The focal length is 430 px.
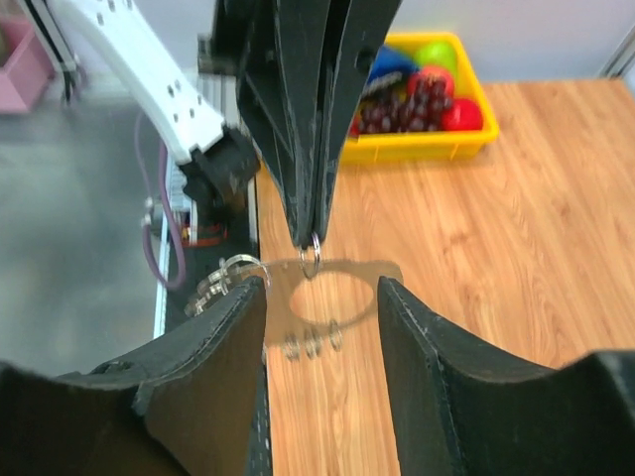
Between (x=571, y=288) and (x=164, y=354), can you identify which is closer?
(x=164, y=354)

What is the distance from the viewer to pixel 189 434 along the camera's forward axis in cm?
6.9

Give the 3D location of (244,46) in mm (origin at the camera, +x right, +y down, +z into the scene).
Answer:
(-33, -86, 191)

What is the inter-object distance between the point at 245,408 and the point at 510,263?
0.555m

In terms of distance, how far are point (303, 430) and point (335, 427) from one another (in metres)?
0.036

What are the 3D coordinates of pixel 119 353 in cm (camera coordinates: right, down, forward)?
(-23.1, 13.5, 50.0)

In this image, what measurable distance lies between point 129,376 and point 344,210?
562mm

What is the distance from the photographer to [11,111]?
0.675 m

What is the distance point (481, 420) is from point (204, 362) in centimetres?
4.8

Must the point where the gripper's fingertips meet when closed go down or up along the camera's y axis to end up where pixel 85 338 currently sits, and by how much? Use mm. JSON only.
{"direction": "down", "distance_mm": 102}

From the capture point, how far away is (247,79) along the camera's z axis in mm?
190

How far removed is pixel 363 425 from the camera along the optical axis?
0.475 meters

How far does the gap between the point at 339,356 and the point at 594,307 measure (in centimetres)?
35.1

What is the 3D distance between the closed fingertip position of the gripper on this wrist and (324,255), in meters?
0.433

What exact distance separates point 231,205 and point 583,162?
57.5cm

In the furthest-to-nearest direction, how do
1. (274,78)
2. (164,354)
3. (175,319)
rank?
(175,319), (274,78), (164,354)

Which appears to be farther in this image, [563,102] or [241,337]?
[563,102]

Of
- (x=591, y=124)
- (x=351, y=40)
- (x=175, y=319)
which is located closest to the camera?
(x=351, y=40)

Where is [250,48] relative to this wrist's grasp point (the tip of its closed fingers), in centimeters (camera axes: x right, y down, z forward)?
(-2.4, -9.5, 2.5)

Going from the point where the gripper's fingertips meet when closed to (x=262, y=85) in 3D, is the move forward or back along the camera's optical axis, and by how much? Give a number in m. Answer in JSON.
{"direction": "forward", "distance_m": 0.040}

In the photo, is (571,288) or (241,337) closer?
(241,337)

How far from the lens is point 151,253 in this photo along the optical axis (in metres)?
0.564

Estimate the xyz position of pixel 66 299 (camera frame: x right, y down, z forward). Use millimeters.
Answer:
(-310, 77, 529)

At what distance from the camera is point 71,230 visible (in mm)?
579

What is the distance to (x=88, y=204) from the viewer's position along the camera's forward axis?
0.601 metres

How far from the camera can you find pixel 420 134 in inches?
24.61

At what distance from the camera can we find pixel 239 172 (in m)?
0.490
